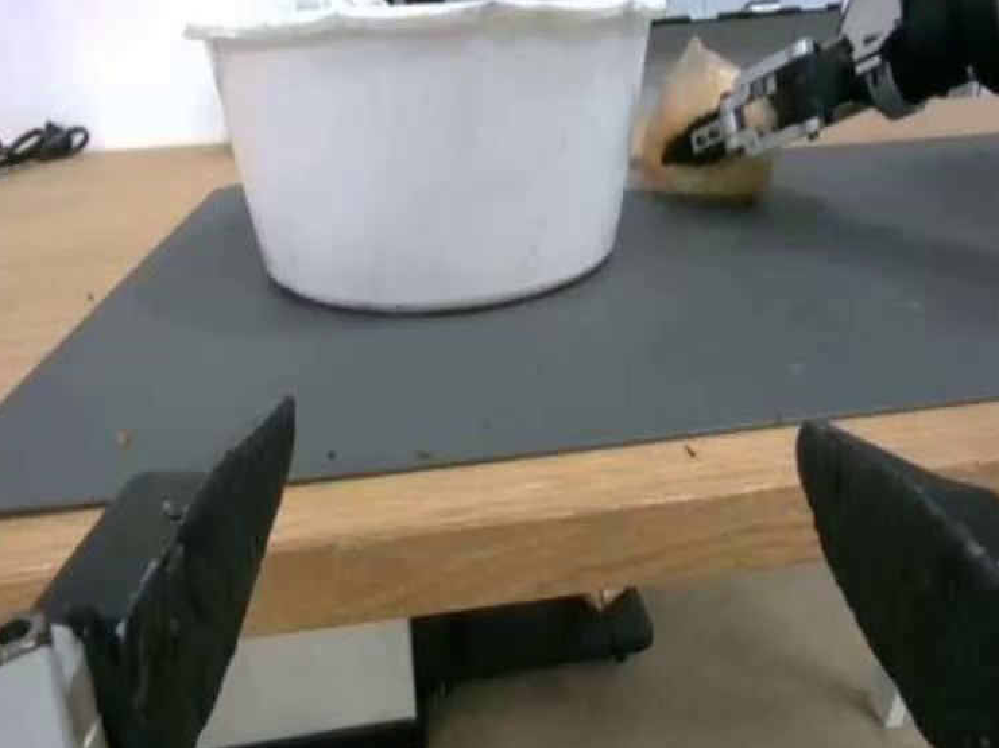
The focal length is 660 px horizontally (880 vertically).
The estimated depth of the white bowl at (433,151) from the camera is 10 in.
